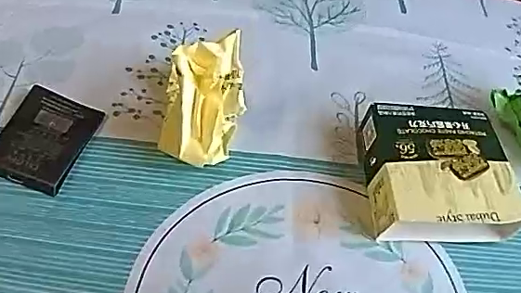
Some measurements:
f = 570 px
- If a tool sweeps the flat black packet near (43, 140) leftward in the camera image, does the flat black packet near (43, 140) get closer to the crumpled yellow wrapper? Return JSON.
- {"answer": "no"}
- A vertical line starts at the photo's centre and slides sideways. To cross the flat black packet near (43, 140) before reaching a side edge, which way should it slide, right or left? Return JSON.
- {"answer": "left"}
